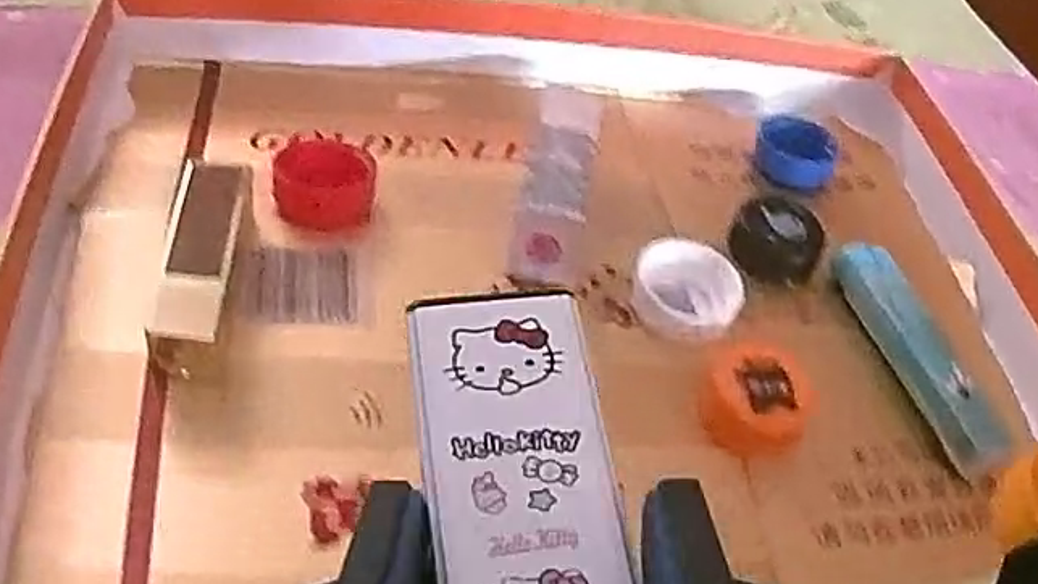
1. With respect to the gold box seen at (199, 265), is the orange-rimmed tray seen at (2, 321) on the right or the left as seen in the photo?
left
2. Moving the blue box seen at (922, 362) horizontally to reach the orange-rimmed tray seen at (2, 321): right or left?
left
3. From where the camera sits, is the white Hello Kitty box seen at (535, 579) closer or farther than the gold box seen at (199, 265)?
closer
4. Seen from the wrist camera, is moving the white Hello Kitty box seen at (535, 579) toward the red cap seen at (325, 192) a move to the right or to the left?
left
5. Which way does the white Hello Kitty box seen at (535, 579) have to go in the picture to reach the orange-rimmed tray seen at (2, 321)? Up or down?
up
